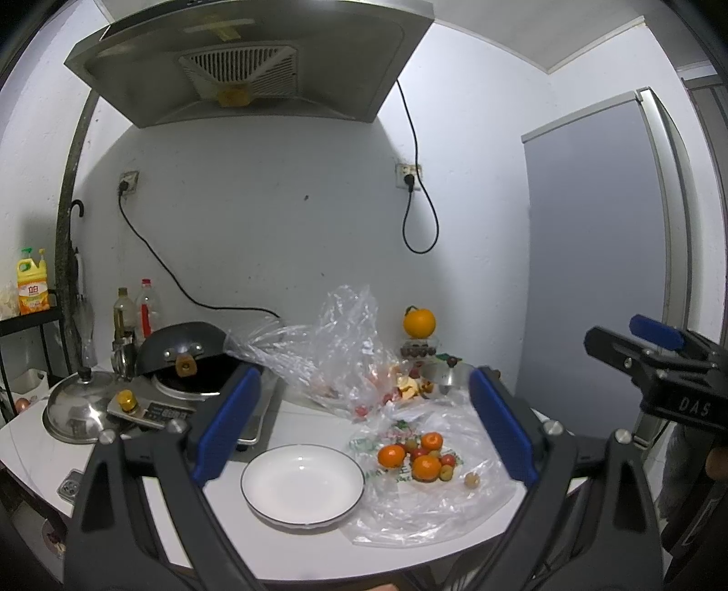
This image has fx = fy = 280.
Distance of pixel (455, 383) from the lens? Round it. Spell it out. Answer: twenty-six inches
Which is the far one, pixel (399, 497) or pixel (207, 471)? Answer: pixel (399, 497)
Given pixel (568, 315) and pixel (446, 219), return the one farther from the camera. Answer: pixel (446, 219)
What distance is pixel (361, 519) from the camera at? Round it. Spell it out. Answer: eleven inches
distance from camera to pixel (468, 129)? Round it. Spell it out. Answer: thirty-six inches
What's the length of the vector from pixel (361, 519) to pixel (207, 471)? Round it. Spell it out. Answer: thirteen inches
